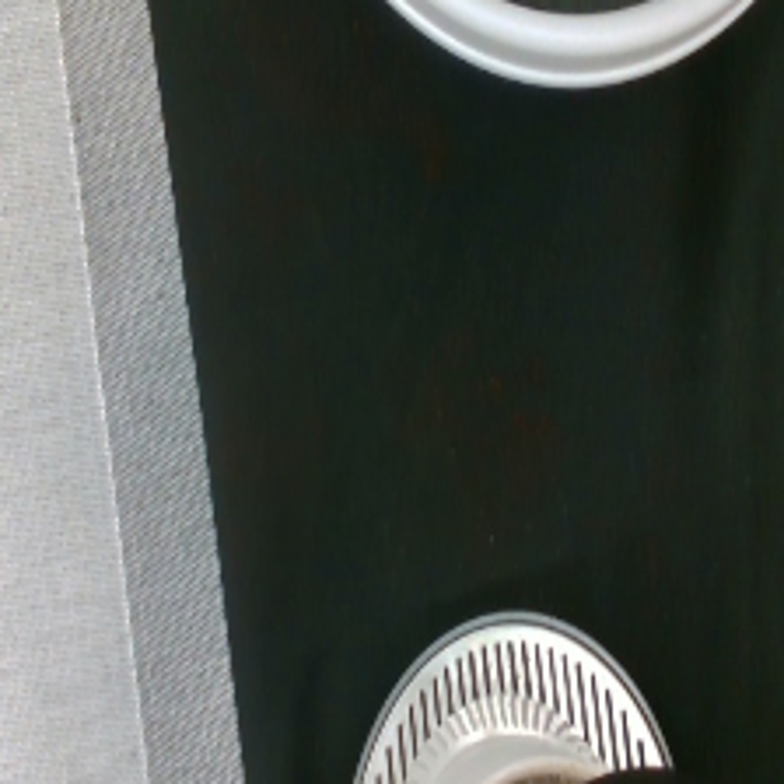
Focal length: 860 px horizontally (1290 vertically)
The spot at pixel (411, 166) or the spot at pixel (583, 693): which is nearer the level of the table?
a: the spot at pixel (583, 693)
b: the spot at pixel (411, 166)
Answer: b
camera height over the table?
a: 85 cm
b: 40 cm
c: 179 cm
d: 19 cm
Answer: b
